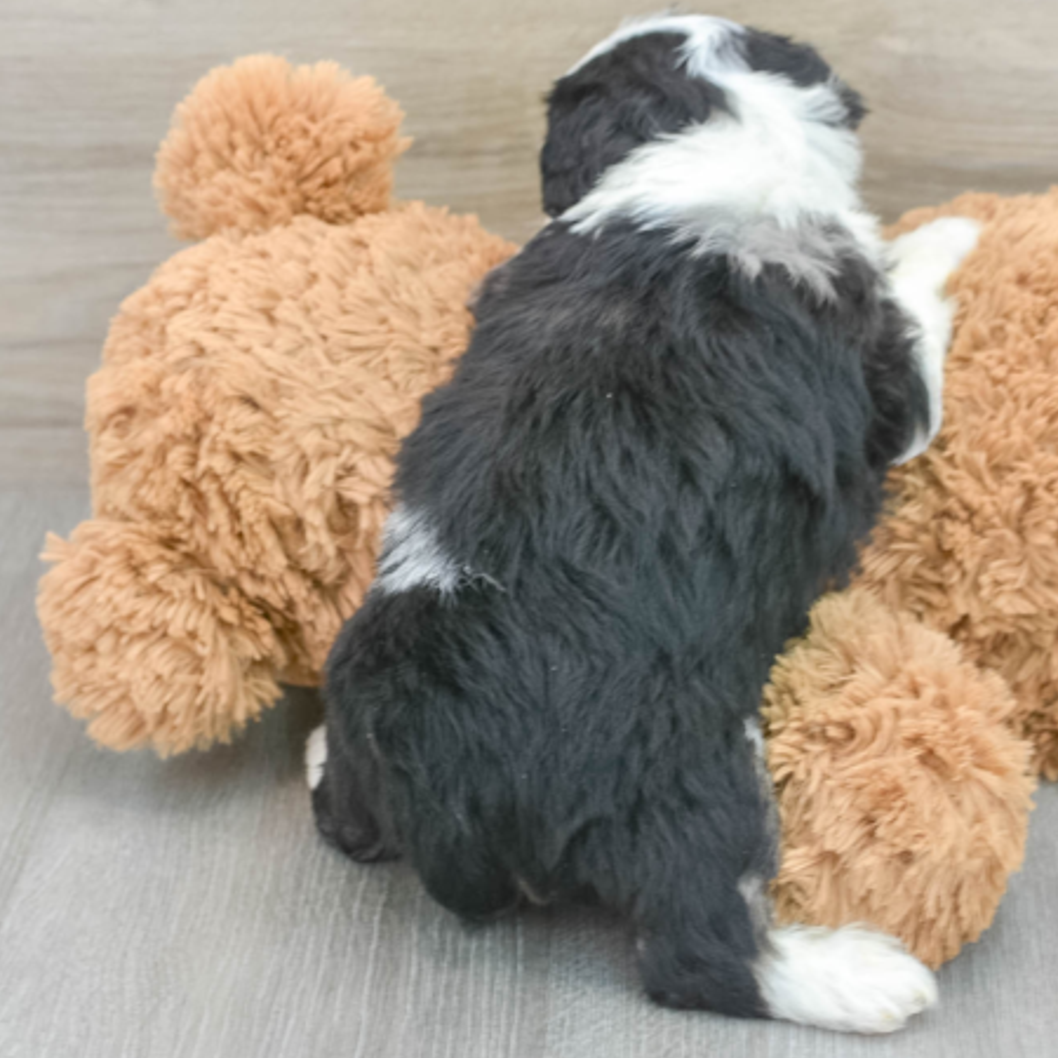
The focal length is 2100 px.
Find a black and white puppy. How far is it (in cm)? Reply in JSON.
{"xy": [647, 525], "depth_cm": 57.1}
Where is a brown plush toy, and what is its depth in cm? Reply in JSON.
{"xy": [967, 551], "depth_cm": 65.2}
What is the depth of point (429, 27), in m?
0.767
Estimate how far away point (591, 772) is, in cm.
56.6
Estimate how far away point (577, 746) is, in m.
0.565
